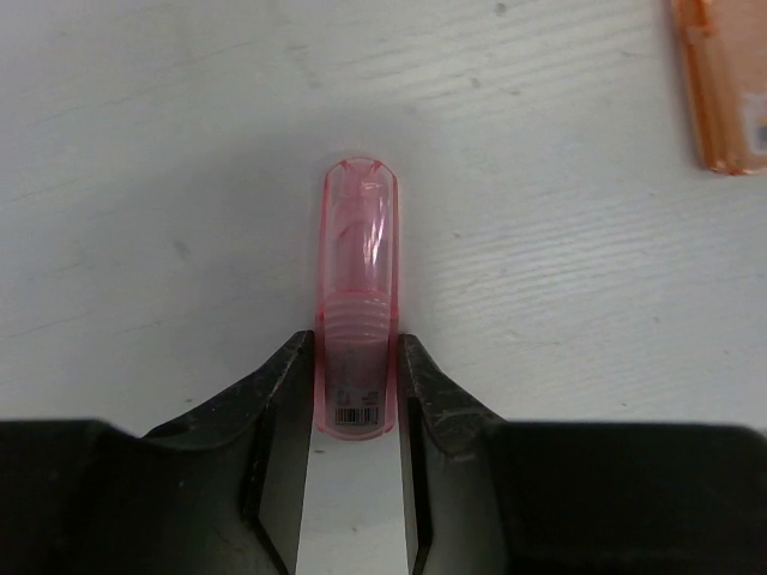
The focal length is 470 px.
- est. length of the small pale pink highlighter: 9 cm.
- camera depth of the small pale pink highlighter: 14 cm.
